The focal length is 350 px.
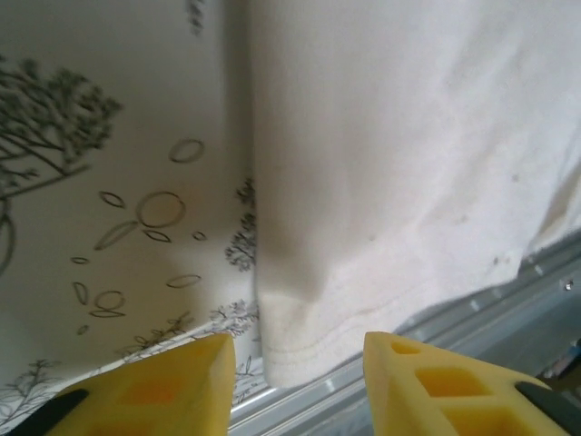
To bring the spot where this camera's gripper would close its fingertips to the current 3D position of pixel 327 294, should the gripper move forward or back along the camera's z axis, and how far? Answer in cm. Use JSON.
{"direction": "forward", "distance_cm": 2.6}

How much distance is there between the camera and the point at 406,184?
0.348 feet

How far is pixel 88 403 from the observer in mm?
60

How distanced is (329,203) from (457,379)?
0.05m

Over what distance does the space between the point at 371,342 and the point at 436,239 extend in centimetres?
6.8

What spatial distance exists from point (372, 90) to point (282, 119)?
0.076 feet

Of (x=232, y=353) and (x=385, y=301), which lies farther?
(x=385, y=301)

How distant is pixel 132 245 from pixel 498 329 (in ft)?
1.02

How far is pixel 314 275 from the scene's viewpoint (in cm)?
10.9

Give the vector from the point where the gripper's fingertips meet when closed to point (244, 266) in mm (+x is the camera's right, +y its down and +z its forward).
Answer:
(-15, -22, 1)

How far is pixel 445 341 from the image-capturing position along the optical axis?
0.24 metres

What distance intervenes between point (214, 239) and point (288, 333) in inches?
2.10

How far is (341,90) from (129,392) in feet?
0.24

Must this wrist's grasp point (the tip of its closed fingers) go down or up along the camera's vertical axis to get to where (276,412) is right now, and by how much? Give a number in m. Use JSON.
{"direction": "down", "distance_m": 0.058}

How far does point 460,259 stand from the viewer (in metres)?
0.16

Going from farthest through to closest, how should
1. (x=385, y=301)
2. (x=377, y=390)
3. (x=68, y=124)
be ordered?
(x=385, y=301), (x=377, y=390), (x=68, y=124)

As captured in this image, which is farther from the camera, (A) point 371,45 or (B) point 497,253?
(B) point 497,253

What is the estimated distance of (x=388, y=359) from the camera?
2.91 inches

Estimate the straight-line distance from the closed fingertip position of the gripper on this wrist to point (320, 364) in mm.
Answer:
56

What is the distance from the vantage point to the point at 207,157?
70 millimetres

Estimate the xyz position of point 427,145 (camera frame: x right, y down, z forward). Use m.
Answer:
(0.038, -0.021, 0.101)

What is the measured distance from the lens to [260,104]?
6.9 centimetres

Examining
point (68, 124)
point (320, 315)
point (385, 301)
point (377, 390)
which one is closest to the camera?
point (68, 124)

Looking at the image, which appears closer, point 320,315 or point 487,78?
point 487,78

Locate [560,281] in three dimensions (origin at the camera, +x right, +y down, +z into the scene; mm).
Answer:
(227, 53, 298)

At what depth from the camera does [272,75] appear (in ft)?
0.22

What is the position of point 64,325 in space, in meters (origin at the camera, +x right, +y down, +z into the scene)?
(-0.050, 0.024, 0.077)
